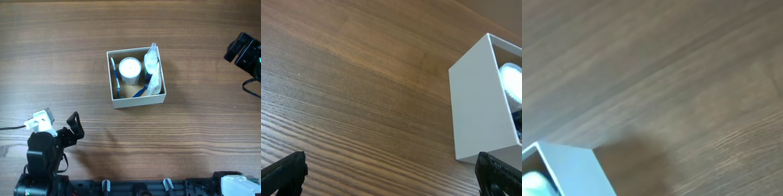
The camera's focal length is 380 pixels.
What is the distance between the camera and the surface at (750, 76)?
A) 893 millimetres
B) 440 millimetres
B
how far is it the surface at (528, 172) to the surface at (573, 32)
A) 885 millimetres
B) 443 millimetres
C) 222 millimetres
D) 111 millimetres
C
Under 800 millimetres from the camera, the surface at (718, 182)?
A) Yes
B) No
A
